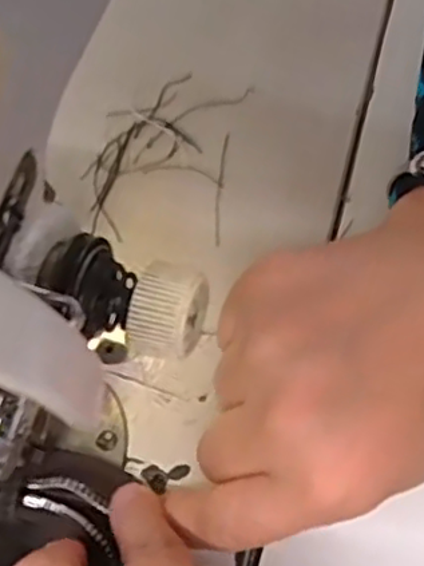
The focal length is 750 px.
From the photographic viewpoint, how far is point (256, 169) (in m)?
0.304

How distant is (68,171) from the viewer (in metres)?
0.316

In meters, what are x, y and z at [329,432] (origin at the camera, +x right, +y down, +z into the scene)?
(0.031, 0.040, 0.199)

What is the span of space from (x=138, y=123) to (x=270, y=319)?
140 mm

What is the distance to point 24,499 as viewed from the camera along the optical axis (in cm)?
27.4

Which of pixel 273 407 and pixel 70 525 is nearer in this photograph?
pixel 273 407

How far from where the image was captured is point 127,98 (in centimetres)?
32.0

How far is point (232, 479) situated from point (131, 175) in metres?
0.139

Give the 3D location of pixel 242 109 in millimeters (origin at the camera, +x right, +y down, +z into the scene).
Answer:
(13, -73, 313)

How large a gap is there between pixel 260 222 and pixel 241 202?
0.012 metres

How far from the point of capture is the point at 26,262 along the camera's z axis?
154mm

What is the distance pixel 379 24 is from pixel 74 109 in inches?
5.40

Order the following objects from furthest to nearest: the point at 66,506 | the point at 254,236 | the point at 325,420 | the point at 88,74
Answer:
1. the point at 88,74
2. the point at 254,236
3. the point at 66,506
4. the point at 325,420

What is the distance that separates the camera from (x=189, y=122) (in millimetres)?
313

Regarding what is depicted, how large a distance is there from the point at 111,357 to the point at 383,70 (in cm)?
16.2

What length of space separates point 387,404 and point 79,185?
0.166 m

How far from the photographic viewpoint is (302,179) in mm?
301

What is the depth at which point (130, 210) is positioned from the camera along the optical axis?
0.307 m

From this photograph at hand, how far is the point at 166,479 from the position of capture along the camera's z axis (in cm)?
27.4

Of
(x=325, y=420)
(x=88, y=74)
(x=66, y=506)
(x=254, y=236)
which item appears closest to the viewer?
(x=325, y=420)

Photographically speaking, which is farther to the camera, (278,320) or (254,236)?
(254,236)

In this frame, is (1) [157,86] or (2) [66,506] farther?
(1) [157,86]

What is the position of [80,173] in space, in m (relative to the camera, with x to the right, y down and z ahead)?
(-0.054, -0.046, 0.313)
